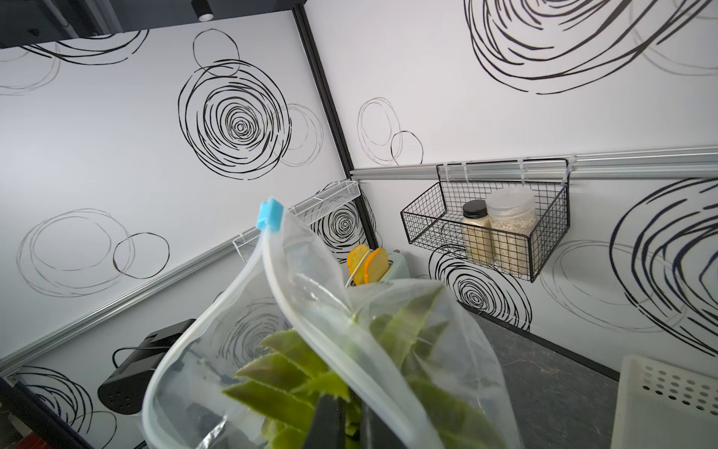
If you measured from the camera, how much farther would the point at (x=267, y=151) be than the point at (x=398, y=23)?
A: 509 mm B: 245 mm
Answer:
B
If you measured from the camera, how much farther would the point at (x=466, y=292) be than the point at (x=495, y=133)?
A: 140 mm B: 284 mm
Answer:
B
If you measured from the camera, how much farther would the point at (x=379, y=55) be than the point at (x=518, y=401)?
A: 31 mm B: 64 mm C: 129 mm D: 16 mm
Answer:
C
please estimate depth for the point at (x=92, y=77)
A: 580 mm B: 250 mm C: 381 mm D: 164 mm
Answer:
A
Please give distance of the point at (x=267, y=151) from the point at (x=379, y=55).
A: 276 mm B: 179 mm C: 426 mm
Answer:
C
